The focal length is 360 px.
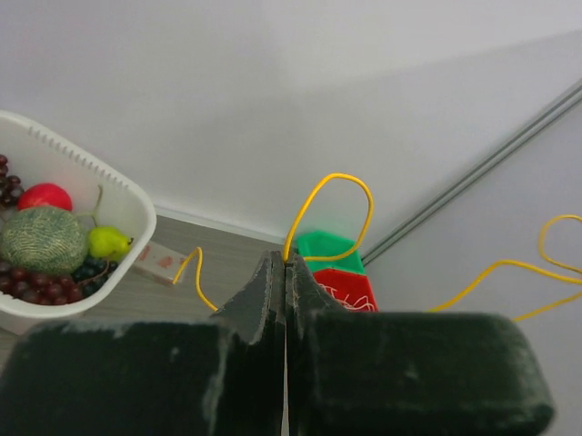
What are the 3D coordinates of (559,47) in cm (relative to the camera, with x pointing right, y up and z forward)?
(53.2, 34.3, 70.2)

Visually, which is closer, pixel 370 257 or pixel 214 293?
pixel 214 293

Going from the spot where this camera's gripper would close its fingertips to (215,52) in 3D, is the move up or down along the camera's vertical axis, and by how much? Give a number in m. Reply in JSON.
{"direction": "up", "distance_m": 0.298}

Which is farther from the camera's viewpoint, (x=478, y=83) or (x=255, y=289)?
(x=478, y=83)

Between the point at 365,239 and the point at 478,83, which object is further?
the point at 365,239

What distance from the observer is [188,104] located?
655 millimetres

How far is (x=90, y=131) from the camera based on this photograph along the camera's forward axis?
0.660 metres

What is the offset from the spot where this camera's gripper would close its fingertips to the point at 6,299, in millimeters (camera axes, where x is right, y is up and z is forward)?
(-336, -76, 271)

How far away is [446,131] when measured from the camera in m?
0.822

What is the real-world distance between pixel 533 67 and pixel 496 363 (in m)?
0.904

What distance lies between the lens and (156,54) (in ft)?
1.888

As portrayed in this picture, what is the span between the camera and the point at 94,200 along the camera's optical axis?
0.645m

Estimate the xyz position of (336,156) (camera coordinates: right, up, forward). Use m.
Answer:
(0.103, 0.145, 0.821)

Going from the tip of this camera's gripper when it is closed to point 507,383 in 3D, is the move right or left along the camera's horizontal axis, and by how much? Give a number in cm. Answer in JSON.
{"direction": "right", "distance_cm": 2.2}

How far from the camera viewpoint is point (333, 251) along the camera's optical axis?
1.059 meters

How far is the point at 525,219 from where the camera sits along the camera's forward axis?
2.698 feet

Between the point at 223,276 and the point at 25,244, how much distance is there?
1.277 ft

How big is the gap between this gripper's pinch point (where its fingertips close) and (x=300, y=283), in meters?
0.042

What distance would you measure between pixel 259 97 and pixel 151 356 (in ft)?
2.247

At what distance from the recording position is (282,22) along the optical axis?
22.55 inches

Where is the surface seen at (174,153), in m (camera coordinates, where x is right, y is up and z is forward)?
(-0.242, 0.138, 0.733)

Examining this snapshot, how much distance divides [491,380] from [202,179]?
0.808 m

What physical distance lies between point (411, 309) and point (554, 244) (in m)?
0.394

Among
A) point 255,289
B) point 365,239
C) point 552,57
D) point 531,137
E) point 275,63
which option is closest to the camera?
point 255,289

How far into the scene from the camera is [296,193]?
0.893 m

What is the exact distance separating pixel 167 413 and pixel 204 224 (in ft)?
2.849

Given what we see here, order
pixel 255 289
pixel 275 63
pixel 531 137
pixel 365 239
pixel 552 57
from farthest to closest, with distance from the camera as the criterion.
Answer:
pixel 365 239 → pixel 531 137 → pixel 552 57 → pixel 275 63 → pixel 255 289
